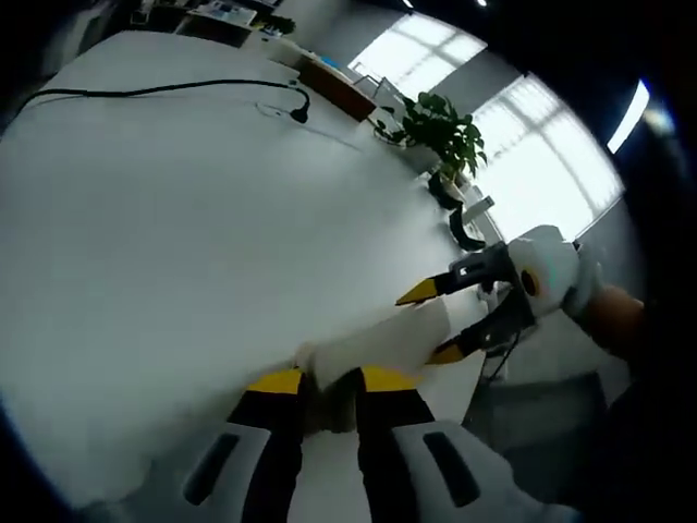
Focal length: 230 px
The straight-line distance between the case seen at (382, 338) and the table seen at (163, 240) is 17 cm.
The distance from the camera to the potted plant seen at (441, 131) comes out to 73 cm.
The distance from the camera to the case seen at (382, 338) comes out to 15 cm.
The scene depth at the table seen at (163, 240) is 13 cm.
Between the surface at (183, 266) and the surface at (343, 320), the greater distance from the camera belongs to the surface at (343, 320).
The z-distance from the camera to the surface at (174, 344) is 11 cm.
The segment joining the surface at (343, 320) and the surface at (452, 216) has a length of 68 cm.
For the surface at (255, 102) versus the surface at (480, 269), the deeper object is the surface at (255, 102).
